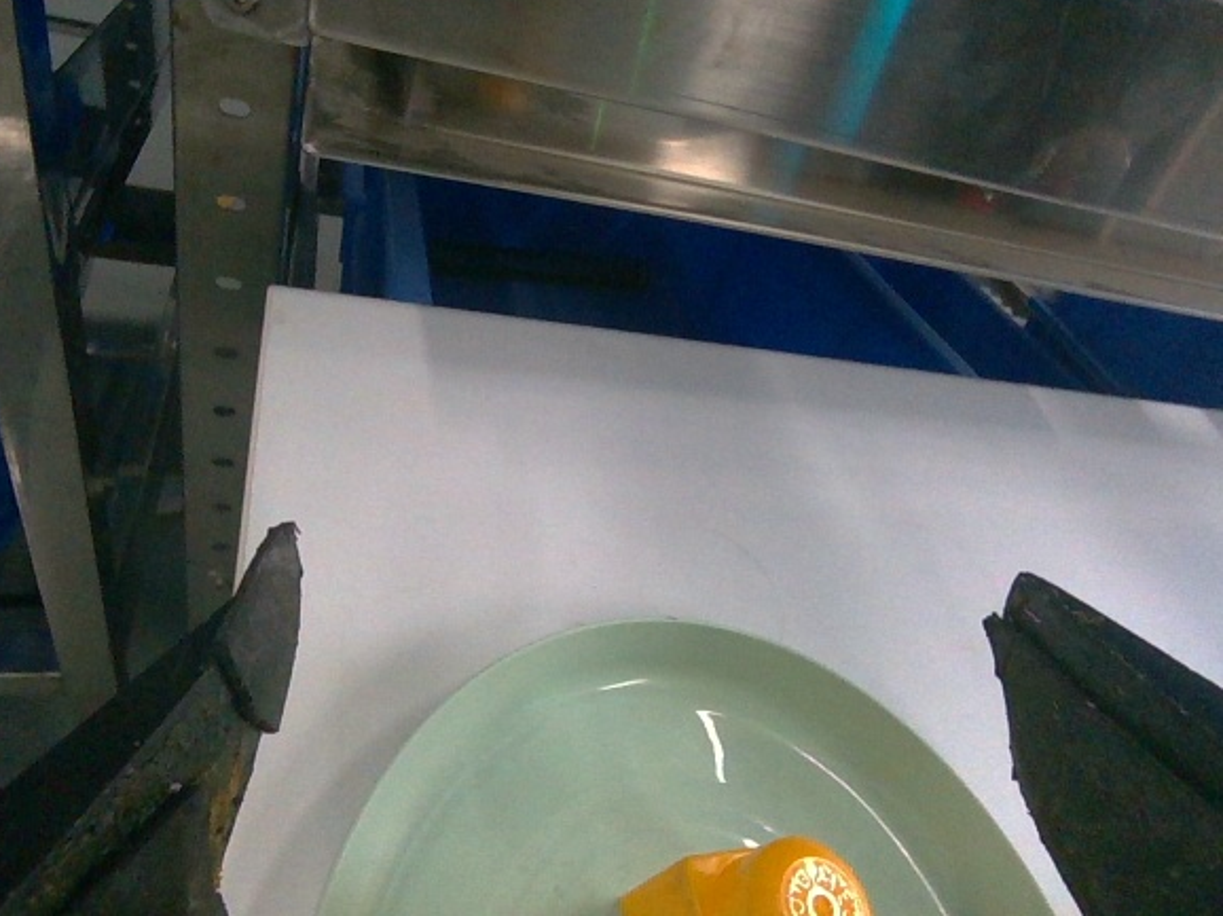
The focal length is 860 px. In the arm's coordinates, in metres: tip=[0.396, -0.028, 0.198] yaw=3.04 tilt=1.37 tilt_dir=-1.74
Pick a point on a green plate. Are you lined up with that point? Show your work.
Green plate: pixel (623, 747)
Spot straight below the gripper: below the image
Gap right in the image ≈ 0.042 m
Gap up in the image ≈ 0.050 m
Image right, in the arm's axes = (cos(yaw), sin(yaw)) = (cos(3.04), sin(3.04)) = (-0.995, 0.101)
Image up, in the arm's axes = (-sin(yaw), cos(yaw)) = (-0.101, -0.995)
Move = gap right × image right + gap up × image up = 0.042 × (-0.995, 0.101) + 0.050 × (-0.101, -0.995) = (-0.047, -0.046) m
New position = tip + move = (0.396, -0.028) + (-0.047, -0.046) = (0.349, -0.074) m
Distance to move = √((-0.047)² + (-0.046)²) = 0.066 m
Lined up (within 0.02 m)? 0.066 ≥ 0.02, so no
